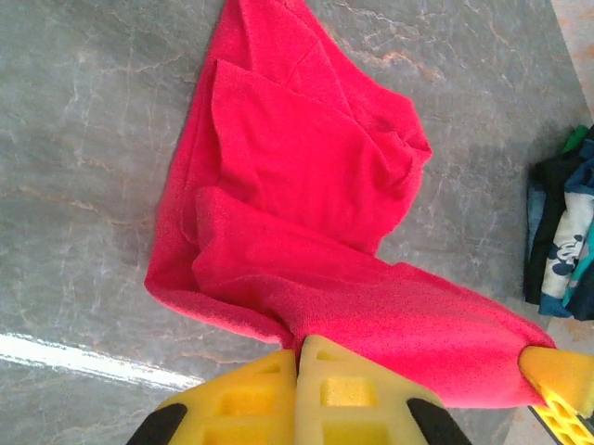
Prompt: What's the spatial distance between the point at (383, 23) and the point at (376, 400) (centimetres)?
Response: Estimated: 35.2 centimetres.

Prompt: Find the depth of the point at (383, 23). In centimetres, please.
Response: About 33.5 centimetres from the camera.

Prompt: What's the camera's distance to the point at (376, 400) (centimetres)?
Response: Roughly 6.7 centimetres.

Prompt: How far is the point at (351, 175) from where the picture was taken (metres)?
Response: It's about 0.323 metres away.

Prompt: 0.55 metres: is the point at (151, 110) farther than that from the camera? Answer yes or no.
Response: No

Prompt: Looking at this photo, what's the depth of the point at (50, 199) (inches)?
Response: It's about 8.3 inches away.

